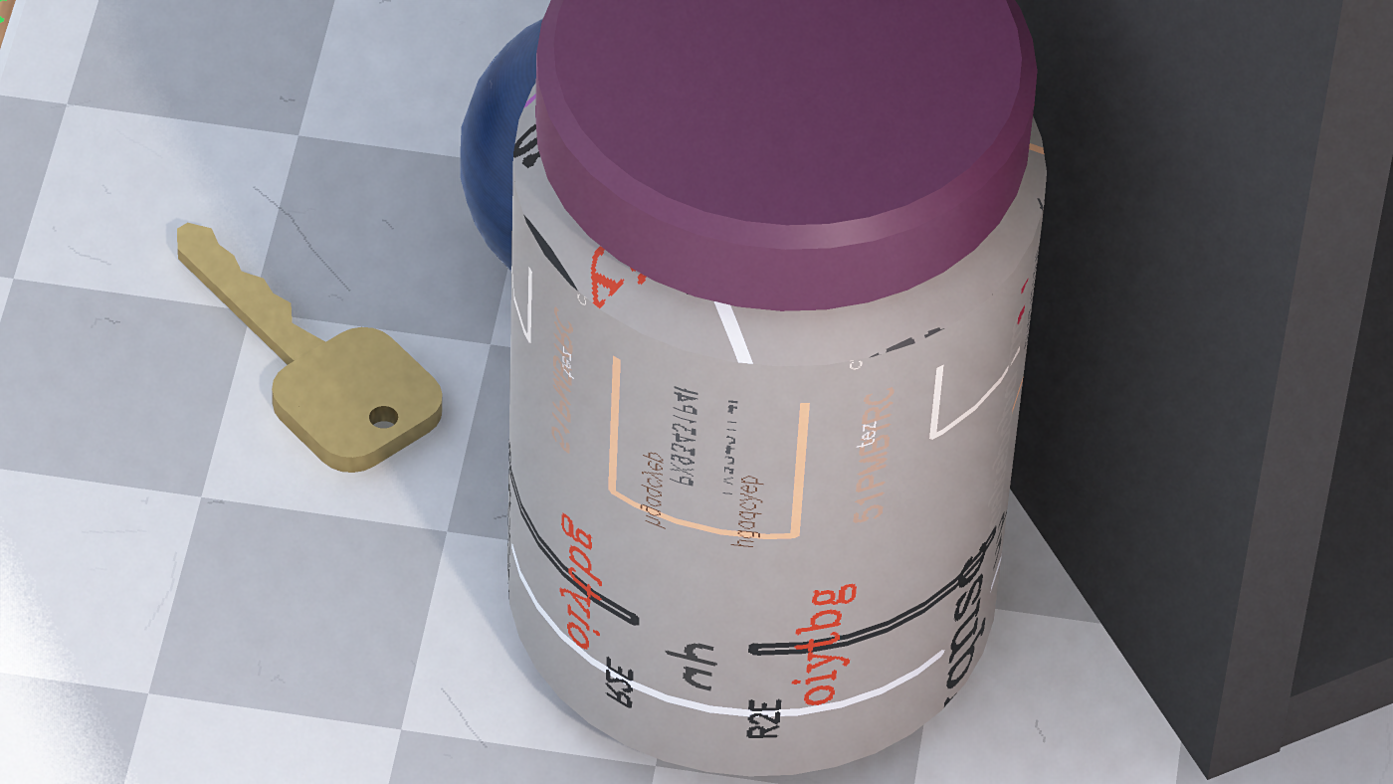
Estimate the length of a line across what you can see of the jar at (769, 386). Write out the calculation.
True size ≈ 6.4 cm
Edges: (511, 382), (1021, 390)
Apparent size = sqrt((1021 - 511)^2 + (390 - 382)^2) = 510 px
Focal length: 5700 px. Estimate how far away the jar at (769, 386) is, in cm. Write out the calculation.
Depth = focal length * true size / apparent size = 5700 * 6.4 / 510 = 71.5 cm
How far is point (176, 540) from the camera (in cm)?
76.8
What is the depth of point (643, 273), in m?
0.67
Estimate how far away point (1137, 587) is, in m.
0.75
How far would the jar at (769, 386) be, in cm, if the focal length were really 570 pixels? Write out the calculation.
Depth = focal length * true size / apparent size = 570 * 6.4 / 510 = 7.2 cm
